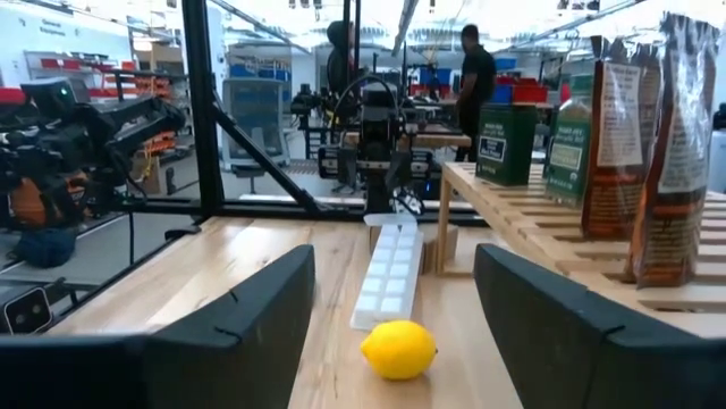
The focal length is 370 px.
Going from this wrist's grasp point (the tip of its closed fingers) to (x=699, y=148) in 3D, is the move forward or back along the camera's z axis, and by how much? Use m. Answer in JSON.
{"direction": "forward", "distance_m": 0.060}

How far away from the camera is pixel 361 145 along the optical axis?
574 millimetres

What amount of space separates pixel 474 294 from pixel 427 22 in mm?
4333

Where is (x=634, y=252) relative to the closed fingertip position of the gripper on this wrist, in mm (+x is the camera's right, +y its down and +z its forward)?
(125, 6, 71)

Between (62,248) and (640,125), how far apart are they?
288.0cm

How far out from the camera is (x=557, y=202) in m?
0.320

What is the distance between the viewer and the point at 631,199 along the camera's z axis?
9.10 inches

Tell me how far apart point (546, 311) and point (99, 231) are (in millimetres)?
3307

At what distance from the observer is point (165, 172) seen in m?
3.772

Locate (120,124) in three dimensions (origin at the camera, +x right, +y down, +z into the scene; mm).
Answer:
(-535, -175, 809)

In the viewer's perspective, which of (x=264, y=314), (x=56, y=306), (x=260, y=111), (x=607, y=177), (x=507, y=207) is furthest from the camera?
(x=260, y=111)

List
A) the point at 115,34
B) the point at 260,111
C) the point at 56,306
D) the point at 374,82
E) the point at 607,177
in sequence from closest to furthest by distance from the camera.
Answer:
the point at 607,177
the point at 56,306
the point at 374,82
the point at 260,111
the point at 115,34

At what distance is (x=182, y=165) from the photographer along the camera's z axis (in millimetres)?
4052

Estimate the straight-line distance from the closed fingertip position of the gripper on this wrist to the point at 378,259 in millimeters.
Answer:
382

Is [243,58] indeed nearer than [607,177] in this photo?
No

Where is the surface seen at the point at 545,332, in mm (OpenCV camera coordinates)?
(37, 26, 73)

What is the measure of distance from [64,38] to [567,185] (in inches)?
188.19

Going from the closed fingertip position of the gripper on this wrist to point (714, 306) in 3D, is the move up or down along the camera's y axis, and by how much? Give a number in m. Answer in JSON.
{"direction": "down", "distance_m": 0.027}

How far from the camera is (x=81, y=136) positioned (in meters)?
0.719

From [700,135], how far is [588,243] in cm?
8.7

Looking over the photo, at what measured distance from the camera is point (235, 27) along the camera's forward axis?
4084 millimetres

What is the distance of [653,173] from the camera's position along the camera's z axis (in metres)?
0.169

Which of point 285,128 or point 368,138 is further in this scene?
point 285,128

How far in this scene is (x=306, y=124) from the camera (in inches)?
87.21

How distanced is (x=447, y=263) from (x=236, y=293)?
52.3 centimetres

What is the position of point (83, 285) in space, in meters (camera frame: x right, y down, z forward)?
(-1.490, 0.440, 1.947)
